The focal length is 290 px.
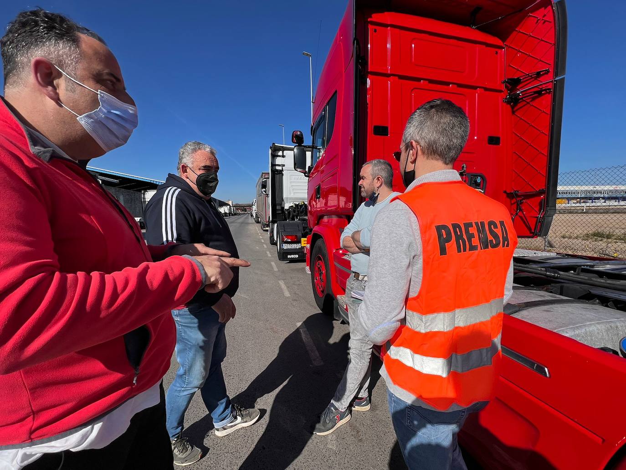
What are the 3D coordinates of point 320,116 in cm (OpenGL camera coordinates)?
(11, 179, -430)

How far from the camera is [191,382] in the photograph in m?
1.79

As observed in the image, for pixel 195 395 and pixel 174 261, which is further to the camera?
pixel 195 395

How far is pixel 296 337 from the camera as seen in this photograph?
364 cm

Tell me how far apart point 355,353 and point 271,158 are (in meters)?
8.16

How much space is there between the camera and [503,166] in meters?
3.27

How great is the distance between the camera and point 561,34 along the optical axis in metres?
2.81

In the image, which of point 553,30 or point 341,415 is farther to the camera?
point 553,30

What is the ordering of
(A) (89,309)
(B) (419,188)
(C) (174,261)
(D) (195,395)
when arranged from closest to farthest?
(A) (89,309), (C) (174,261), (B) (419,188), (D) (195,395)

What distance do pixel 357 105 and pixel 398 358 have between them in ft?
7.81

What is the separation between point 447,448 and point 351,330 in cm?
109

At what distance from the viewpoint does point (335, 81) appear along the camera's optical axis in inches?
138

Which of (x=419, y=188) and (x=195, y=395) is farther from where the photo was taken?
(x=195, y=395)

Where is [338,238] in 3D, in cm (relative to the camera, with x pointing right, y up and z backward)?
(30, -4, -341)

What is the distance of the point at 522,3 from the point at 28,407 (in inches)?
179

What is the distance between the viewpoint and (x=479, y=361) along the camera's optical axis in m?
1.11

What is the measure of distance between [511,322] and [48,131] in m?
1.92

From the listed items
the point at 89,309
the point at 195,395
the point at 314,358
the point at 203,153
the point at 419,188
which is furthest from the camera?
the point at 314,358

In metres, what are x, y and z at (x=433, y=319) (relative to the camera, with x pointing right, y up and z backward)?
(0.43, -0.30, -1.03)

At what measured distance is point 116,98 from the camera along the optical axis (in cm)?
94

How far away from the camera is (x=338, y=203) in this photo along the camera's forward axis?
327 centimetres

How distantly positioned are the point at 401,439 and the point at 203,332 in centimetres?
121

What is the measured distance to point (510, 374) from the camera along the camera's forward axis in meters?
1.36
